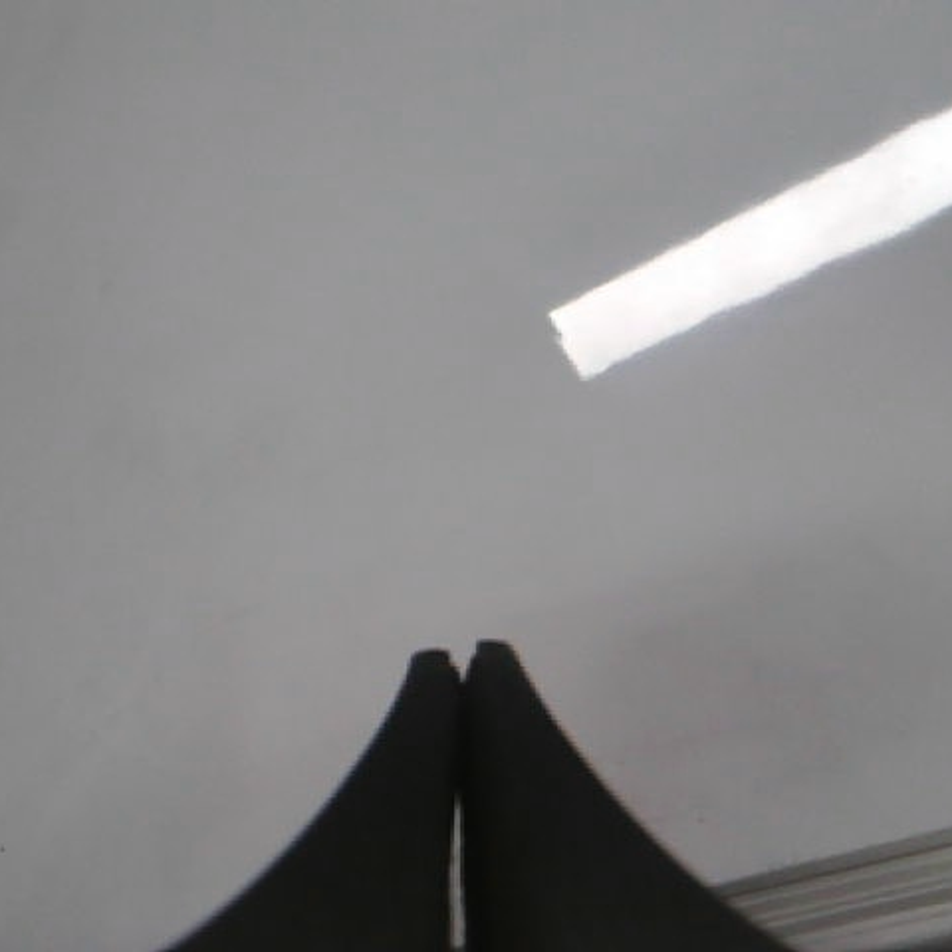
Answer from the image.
In 3D, how far are the fingertips from the rail located at [945, 873]? Report lengths in centimeters. Round it. Answer: 11 cm
